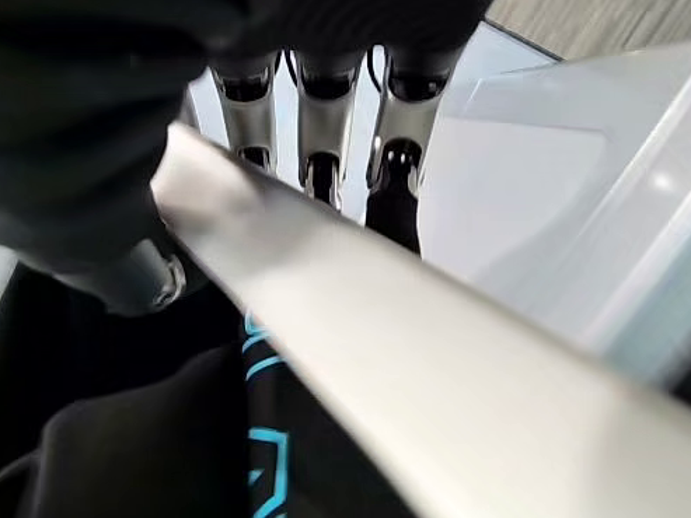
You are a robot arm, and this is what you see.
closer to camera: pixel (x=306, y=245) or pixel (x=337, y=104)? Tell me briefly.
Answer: In the depth comparison of pixel (x=306, y=245) and pixel (x=337, y=104), the closer one is pixel (x=306, y=245).
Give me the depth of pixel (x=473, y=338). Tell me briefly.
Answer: In camera coordinates, pixel (x=473, y=338) has a depth of 3.0 inches.
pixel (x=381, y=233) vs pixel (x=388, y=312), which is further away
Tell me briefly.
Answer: In this photo, of pixel (x=381, y=233) and pixel (x=388, y=312), the more distant one is pixel (x=381, y=233).
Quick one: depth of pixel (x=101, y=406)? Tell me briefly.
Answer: Along the camera's viewing axis, pixel (x=101, y=406) is 3.3 inches out.
